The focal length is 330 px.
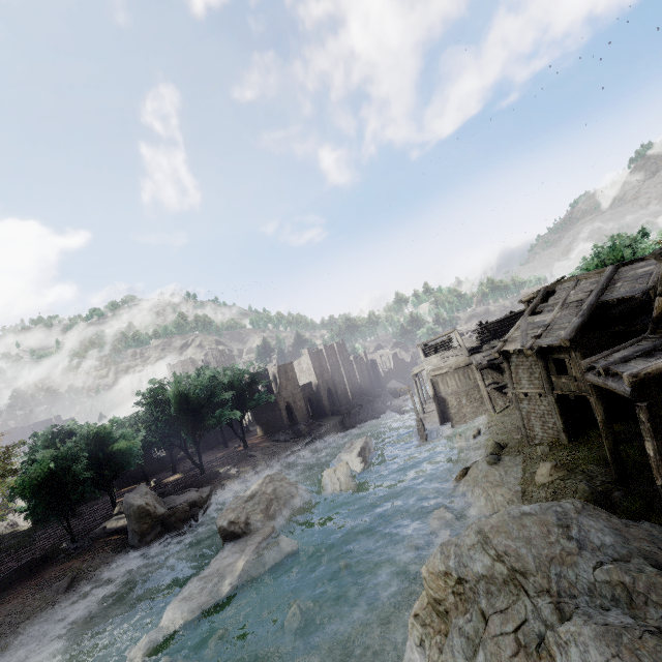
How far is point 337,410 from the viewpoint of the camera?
59.6 m

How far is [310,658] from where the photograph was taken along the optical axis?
41.4 ft

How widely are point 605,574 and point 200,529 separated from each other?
27.3 m

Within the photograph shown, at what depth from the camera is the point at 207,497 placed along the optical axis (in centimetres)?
3112

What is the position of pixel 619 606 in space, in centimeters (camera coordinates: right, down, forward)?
(620, 593, 712)

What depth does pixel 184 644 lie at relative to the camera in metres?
15.1

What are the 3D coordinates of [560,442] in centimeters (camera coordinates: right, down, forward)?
(1331, 646, 1923)

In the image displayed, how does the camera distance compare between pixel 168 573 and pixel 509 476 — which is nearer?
pixel 509 476

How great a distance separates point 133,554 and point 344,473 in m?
16.5

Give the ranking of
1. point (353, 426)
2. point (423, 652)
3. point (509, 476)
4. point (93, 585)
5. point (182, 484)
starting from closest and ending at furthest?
point (423, 652), point (509, 476), point (93, 585), point (182, 484), point (353, 426)

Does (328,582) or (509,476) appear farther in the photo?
(509,476)

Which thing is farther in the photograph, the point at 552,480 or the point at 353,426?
the point at 353,426

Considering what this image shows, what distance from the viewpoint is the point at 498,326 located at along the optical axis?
133 feet

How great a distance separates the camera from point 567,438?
1875cm

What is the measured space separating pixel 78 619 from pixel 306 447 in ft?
92.1

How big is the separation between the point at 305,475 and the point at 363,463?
21.4 feet

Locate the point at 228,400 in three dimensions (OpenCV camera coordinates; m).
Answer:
(-14.02, 9.51, 45.09)

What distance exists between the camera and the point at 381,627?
1284cm

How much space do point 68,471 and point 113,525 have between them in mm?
5705

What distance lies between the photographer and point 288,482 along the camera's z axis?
27.2 metres

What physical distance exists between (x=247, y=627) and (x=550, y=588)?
541 inches

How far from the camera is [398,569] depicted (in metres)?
15.8

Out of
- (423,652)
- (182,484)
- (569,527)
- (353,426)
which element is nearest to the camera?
(569,527)
